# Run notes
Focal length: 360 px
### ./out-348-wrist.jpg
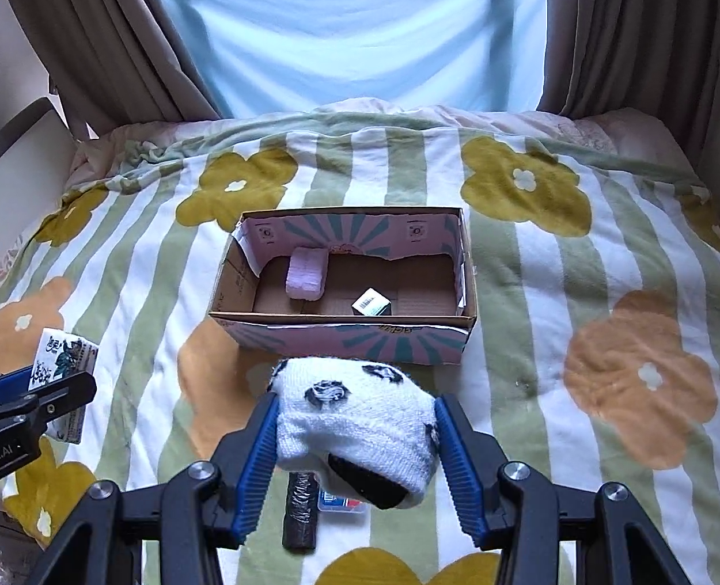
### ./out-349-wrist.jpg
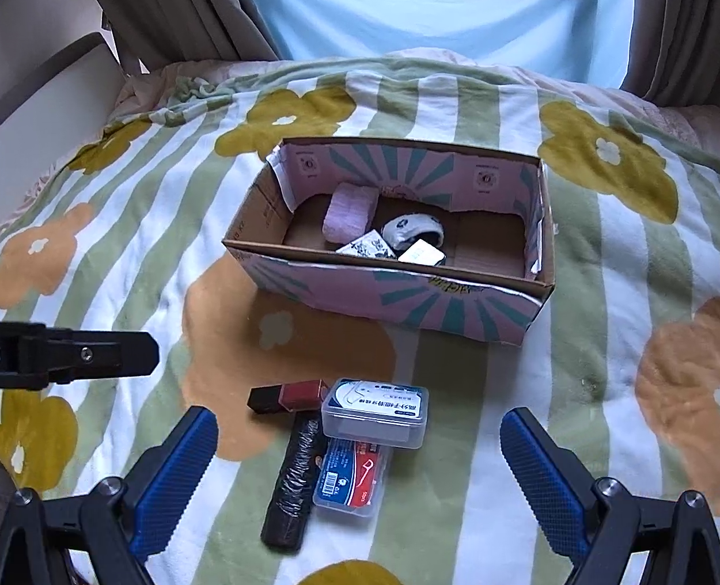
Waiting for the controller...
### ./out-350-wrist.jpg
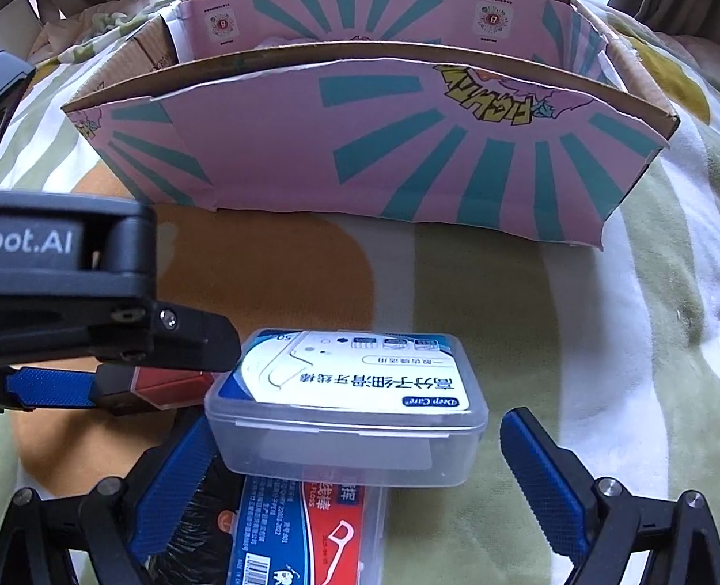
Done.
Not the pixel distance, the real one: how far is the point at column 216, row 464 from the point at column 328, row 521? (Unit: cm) 5.0 cm
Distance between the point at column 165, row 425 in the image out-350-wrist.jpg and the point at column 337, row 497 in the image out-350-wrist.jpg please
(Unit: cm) 8.8 cm
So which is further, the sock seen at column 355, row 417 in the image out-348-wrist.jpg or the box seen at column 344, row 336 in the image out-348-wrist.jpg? the box
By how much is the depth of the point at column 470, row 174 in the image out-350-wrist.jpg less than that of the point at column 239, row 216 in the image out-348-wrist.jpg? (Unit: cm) 45.6 cm
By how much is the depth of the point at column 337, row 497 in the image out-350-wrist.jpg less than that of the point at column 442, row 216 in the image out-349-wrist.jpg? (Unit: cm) 32.3 cm
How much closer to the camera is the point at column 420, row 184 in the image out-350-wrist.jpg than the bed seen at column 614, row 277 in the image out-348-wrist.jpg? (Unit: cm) 26.9 cm
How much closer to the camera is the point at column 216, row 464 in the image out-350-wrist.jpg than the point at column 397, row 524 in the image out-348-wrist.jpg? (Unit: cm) 20.0 cm
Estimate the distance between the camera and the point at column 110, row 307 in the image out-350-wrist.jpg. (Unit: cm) 6.1 cm
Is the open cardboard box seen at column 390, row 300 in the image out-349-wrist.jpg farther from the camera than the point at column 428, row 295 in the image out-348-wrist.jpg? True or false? false
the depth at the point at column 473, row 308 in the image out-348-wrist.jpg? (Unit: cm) 37.2 cm
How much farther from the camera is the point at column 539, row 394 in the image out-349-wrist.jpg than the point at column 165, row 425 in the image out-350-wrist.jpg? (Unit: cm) 16.8 cm
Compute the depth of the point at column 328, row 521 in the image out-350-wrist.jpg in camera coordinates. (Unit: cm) 10.1 cm
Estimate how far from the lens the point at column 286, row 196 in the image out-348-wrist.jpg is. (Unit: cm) 62.5 cm
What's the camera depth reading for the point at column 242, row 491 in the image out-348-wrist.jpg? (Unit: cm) 6.9 cm
